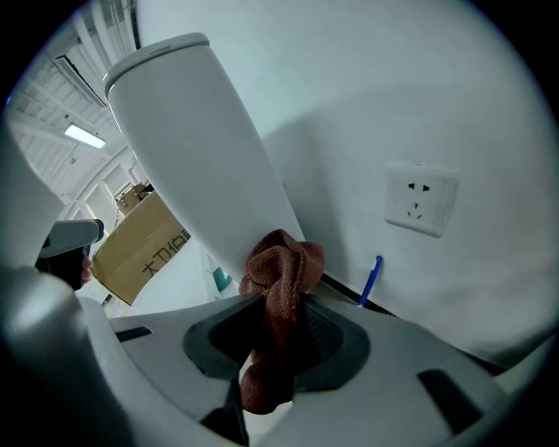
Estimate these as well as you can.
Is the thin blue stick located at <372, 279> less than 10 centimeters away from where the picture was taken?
No

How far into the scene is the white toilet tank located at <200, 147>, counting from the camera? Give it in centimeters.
~9.5 centimeters

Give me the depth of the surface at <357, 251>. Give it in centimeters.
~26.1 centimeters

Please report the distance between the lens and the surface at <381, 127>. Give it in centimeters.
~10.0 centimeters

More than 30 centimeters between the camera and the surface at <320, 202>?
No

